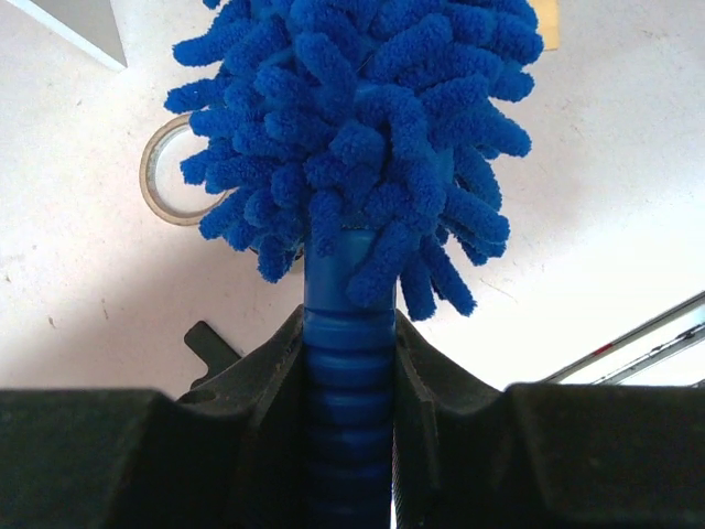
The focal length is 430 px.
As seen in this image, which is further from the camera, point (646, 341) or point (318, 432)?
point (646, 341)

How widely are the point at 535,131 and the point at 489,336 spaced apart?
14.7 centimetres

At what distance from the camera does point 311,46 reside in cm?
9.1

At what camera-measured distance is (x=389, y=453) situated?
4.36 inches

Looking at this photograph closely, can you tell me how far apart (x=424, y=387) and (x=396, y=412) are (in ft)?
0.104

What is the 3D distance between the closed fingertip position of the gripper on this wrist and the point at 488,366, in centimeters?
18.5

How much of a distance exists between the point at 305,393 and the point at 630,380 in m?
0.265

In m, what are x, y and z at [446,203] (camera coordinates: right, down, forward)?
(0.023, -0.015, 0.105)

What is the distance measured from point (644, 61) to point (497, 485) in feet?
1.124

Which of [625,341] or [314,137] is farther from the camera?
[625,341]

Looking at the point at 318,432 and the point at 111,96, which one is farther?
the point at 111,96

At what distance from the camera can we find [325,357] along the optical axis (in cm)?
10.8

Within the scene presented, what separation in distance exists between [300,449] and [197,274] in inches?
10.76

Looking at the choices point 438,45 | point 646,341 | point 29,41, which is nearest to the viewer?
point 438,45

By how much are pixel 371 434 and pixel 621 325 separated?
24.7 cm

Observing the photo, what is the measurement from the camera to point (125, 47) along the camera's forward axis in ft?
1.244

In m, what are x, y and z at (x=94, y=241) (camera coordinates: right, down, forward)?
(-0.225, -0.019, 0.373)

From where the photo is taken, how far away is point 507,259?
30.0 centimetres

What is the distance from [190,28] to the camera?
366 millimetres

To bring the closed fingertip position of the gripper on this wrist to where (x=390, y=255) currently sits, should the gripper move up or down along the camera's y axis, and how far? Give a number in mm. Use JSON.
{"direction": "up", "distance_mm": 20}

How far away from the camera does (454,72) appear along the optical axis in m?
0.098

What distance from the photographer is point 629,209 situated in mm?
285

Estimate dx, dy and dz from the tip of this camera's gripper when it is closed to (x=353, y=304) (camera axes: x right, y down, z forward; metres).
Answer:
(0.002, -0.008, -0.043)

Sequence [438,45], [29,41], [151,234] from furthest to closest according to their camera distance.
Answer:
[29,41] > [151,234] > [438,45]

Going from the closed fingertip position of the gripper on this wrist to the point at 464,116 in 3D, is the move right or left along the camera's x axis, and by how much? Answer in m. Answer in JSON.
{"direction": "right", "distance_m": 0.028}

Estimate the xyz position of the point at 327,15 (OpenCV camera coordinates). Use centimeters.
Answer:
(-0.6, -5.5, 9.5)

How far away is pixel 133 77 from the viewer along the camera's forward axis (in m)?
0.375
